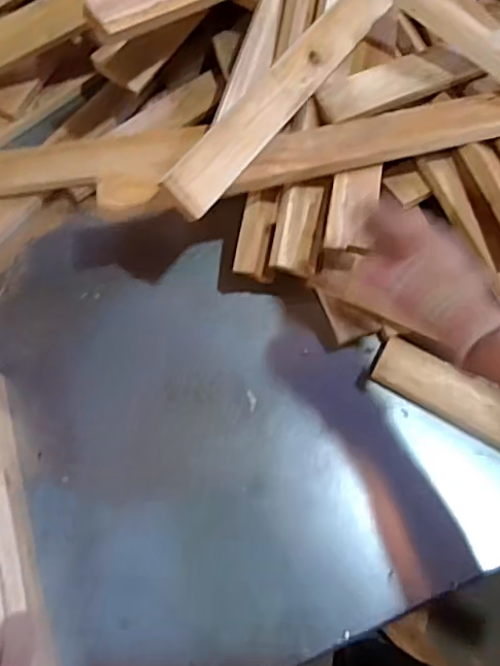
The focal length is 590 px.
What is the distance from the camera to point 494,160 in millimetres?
651

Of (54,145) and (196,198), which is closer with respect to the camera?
(196,198)

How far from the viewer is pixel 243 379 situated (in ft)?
2.185

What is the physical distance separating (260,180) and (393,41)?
0.279 m

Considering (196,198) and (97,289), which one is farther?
(97,289)

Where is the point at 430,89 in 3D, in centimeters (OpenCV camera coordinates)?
(21.0, -28.5, 66.3)

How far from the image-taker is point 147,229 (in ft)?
2.407

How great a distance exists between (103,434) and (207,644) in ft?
0.747

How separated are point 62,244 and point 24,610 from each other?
39.4 cm

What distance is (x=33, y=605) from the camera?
0.558m

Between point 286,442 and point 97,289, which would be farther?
point 97,289

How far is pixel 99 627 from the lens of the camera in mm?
581

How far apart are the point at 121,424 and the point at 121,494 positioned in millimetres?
73

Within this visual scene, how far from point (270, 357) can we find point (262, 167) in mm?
209

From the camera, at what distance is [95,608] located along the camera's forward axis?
0.590 m

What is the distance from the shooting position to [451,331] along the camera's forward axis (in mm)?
440

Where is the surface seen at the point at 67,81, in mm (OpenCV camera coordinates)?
(-251, -348, 793)

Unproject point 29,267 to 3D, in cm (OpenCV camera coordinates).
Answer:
(-26.6, -8.3, 71.8)

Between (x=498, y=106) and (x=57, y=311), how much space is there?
55.2cm

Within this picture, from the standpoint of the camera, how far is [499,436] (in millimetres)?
630

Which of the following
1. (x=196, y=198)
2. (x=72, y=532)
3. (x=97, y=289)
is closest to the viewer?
(x=196, y=198)

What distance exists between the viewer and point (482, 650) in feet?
4.020

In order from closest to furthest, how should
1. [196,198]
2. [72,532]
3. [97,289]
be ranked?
[196,198] < [72,532] < [97,289]
